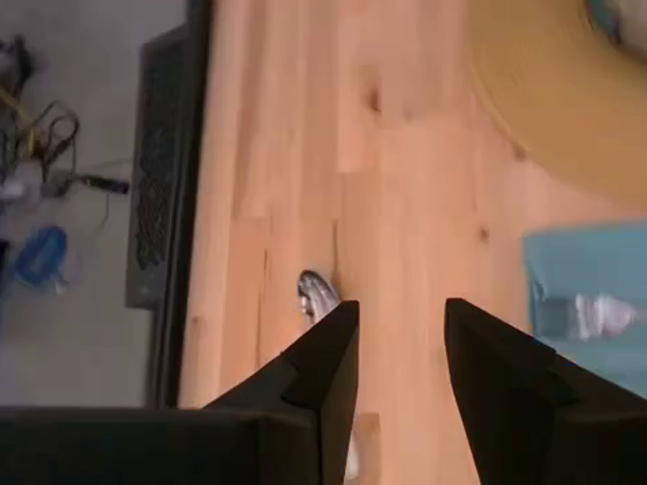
The distance between the lens and the surface at (x=42, y=27) is 259.4 cm.
The distance between the lens and the surface at (x=53, y=329) is 195.1 cm.
The distance between the lens and the surface at (x=135, y=235) is 90.3 cm.
The distance between the lens and the surface at (x=7, y=113) is 251.5 cm.
The distance between the lens and the surface at (x=504, y=294) is 33.2 cm.
The distance between the lens and the surface at (x=57, y=431) is 3.6 cm.
